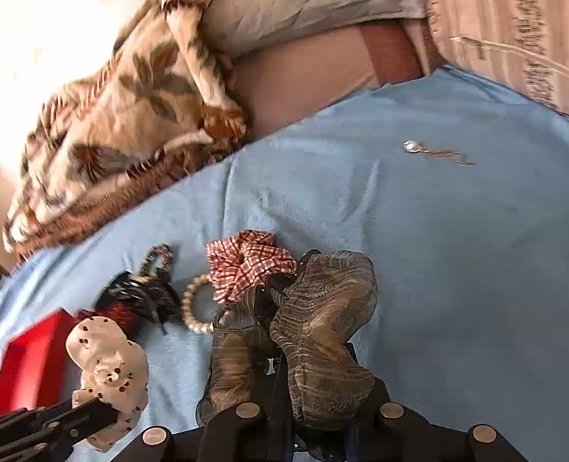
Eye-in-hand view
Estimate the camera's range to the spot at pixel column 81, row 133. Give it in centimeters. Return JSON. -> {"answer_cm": 47.0}
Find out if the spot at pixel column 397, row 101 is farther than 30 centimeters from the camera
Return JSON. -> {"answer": true}
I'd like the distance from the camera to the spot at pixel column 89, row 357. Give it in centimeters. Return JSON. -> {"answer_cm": 15.1}
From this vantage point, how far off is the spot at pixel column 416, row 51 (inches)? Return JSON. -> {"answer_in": 19.3}
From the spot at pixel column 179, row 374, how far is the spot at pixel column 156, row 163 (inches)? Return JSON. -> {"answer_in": 16.4}
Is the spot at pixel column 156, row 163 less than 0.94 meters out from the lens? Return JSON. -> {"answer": true}
